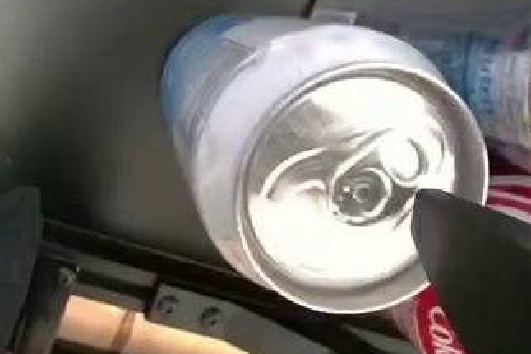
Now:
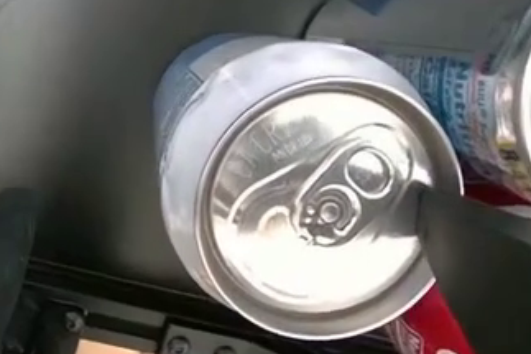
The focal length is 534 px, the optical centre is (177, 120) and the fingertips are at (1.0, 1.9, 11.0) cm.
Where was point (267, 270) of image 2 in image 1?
[293, 244]
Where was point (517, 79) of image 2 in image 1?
out of view
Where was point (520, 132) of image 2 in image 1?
out of view
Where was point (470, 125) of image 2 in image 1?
[496, 100]
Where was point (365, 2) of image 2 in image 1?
out of view
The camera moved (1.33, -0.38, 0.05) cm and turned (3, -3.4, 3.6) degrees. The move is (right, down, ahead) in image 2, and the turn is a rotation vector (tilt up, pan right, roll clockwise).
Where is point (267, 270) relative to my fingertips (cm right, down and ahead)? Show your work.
Same point in image 1: (293, 244)
Lens distortion: small
Corrected for the turn = (293, 244) rotated by (-3, 3.4, -3.6) degrees = (337, 267)
Shift in x = 337 - 267 = 70 px
Pixels from centre = 337 - 177 = 160 px
Depth = (focal length · move right - pixels from centre · move ahead) / shift = (534 · 1.33 - 160 · 0.05) / 70 = (710.22 - 8) / 70 = 702.22 / 70 = 10.0 cm
Right of the camera = (x - centre x) · depth / focal length = (267 - 177) · 10.0 / 534 = 1.7 cm
Down from the camera = (y - centre y) · depth / focal length = (270 - 120) · 10.0 / 534 = 2.8 cm
Offset = (right, down, depth) - fingertips = (1.7, 2.8, 10.0) - (1.0, 1.9, 11.0) = (0.7, 0.9, -1.0) cm
If I closed now, would that point be between the fingertips? yes
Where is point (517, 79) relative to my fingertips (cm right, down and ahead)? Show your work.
Same point in image 1: out of view, so can't triangulate
Depth ≈ 9.0 cm
Right of the camera = (x - centre x) · depth / focal length = (517 - 177) · 9.0 / 534 = 5.7 cm
Down from the camera = (y - centre y) · depth / focal length = (79 - 120) · 9.0 / 534 = -0.7 cm
Offset = (right, down, depth) - fingertips = (5.7, -0.7, 9.0) - (1.0, 1.9, 11.0) = (4.7, -2.6, -2.0) cm
If I closed now, would that point be between the fingertips? no
